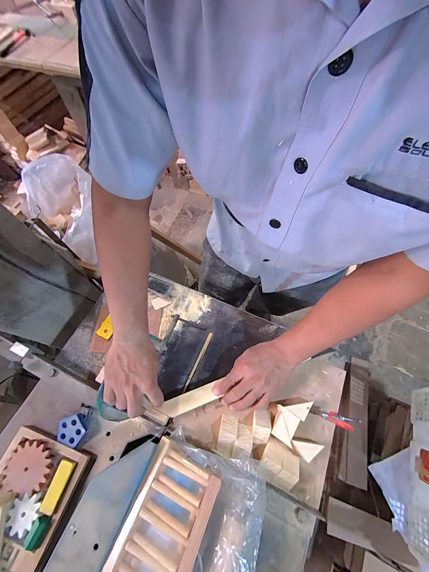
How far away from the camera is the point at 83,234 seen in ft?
2.408

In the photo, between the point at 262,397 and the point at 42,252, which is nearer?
the point at 262,397

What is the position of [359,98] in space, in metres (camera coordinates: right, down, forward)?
(0.096, -0.123, 0.151)

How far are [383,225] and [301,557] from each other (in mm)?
541

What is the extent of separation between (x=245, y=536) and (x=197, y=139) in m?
0.530

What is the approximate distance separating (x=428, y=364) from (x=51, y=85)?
3.089 m

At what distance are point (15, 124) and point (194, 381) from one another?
7.271 feet

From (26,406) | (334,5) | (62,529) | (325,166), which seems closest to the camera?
(334,5)

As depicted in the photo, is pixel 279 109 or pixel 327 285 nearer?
pixel 279 109

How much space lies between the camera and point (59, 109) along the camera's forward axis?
5.878 feet

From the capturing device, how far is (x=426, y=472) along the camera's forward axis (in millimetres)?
627

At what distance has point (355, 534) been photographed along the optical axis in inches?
30.18

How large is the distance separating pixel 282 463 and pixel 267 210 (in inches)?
17.40

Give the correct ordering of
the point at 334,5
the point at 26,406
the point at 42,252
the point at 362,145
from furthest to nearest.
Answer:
the point at 42,252, the point at 26,406, the point at 362,145, the point at 334,5

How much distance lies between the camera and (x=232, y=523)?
34.5cm

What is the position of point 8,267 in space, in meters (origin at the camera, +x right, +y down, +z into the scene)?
(-0.487, -0.042, 0.542)

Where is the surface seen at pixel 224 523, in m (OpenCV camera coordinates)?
(0.015, 0.359, 0.348)

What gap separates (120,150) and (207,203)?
4.974 feet

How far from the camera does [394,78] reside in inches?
5.29

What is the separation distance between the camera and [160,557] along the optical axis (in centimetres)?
32.4

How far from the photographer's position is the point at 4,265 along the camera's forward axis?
1.749 feet

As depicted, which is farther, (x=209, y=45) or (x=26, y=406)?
(x=26, y=406)

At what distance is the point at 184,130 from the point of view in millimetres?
237
